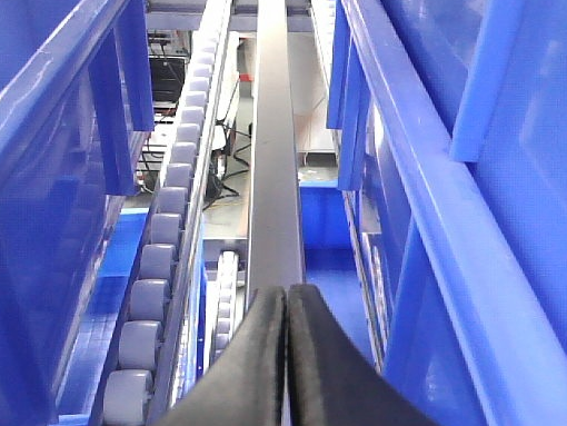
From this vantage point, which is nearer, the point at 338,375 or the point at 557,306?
the point at 338,375

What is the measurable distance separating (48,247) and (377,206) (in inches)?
7.83

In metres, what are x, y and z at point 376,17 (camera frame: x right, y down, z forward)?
(0.054, -0.115, 0.319)

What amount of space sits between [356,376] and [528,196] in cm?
10.2

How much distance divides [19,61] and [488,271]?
1.503ft

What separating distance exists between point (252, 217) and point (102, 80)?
0.142 m

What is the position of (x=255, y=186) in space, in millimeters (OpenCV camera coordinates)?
(-23, -22, 448)

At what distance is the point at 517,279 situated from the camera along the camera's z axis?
0.486 ft

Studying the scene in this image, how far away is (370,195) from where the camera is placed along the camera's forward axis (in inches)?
15.33

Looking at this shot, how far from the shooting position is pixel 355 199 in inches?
17.84

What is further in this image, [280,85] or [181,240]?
[280,85]

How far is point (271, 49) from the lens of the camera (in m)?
0.677

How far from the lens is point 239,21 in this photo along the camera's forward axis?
3.005ft

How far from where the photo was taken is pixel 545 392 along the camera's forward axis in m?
0.120

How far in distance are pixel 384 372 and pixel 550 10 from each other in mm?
191

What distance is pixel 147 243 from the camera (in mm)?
428

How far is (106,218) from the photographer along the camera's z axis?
0.404 meters

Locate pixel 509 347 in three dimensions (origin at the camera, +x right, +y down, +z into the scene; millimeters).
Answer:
(52, 31, 130)

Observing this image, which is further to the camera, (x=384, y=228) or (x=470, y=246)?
(x=384, y=228)

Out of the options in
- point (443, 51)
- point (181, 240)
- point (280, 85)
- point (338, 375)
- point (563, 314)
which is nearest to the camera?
point (338, 375)

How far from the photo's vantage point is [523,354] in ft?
0.422

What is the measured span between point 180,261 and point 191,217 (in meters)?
0.058

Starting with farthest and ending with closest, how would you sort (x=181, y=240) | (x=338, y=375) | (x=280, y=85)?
(x=280, y=85)
(x=181, y=240)
(x=338, y=375)
